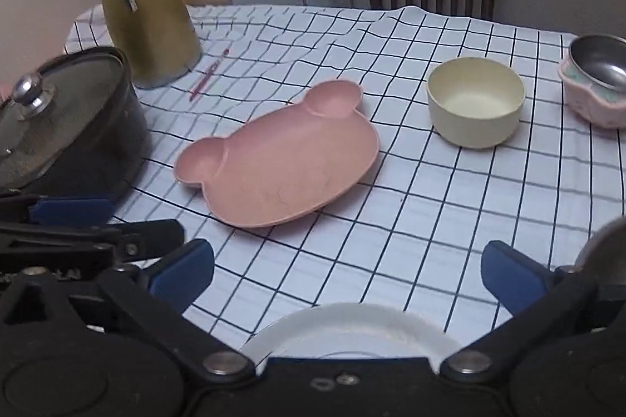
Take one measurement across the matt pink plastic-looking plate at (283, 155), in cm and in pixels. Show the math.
True size ≈ 19.7 cm
Edges: (205, 200), (370, 122)
Apparent size = sqrt((370 - 205)^2 + (200 - 122)^2) = 183 px
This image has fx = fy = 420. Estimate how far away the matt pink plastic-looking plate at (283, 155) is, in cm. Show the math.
Distance = focal length * true size / apparent size = 420 * 19.7 / 183 = 45.2 cm
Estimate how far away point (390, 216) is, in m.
0.40
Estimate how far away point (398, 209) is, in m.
0.41
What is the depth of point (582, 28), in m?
1.13
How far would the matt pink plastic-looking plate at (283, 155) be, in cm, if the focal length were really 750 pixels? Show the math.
Distance = focal length * true size / apparent size = 750 * 19.7 / 183 = 80.7 cm
